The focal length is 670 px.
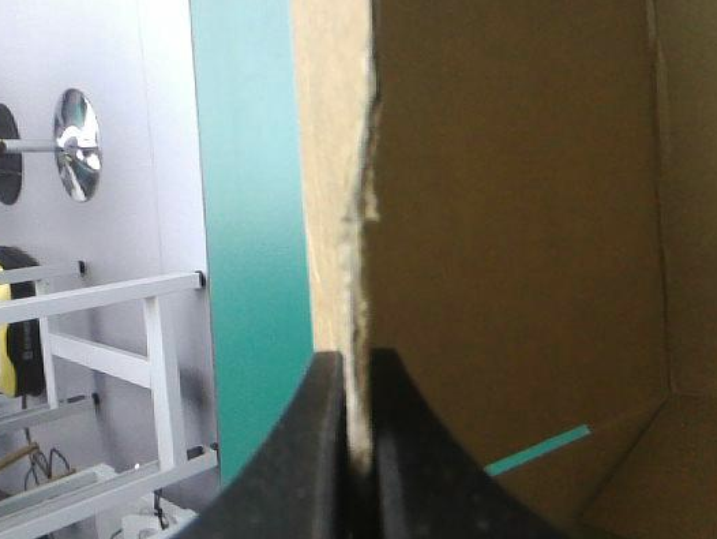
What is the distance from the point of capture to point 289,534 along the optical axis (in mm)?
68

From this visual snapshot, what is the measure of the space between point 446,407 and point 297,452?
13.2 cm

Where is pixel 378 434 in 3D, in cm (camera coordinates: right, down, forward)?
(0.3, 2.1, 9.0)

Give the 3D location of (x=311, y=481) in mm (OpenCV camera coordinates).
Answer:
(-5, 24, 79)

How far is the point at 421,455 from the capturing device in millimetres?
84

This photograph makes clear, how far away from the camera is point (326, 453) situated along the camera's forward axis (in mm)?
85

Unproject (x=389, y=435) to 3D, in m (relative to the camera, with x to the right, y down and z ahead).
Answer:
(0.004, 0.021, 0.089)

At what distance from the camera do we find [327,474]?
3.18 inches

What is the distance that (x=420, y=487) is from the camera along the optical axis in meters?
0.077

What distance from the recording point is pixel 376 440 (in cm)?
8.9

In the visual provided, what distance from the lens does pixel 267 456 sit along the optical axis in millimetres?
84

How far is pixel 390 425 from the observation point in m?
0.091

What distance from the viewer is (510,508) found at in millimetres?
73
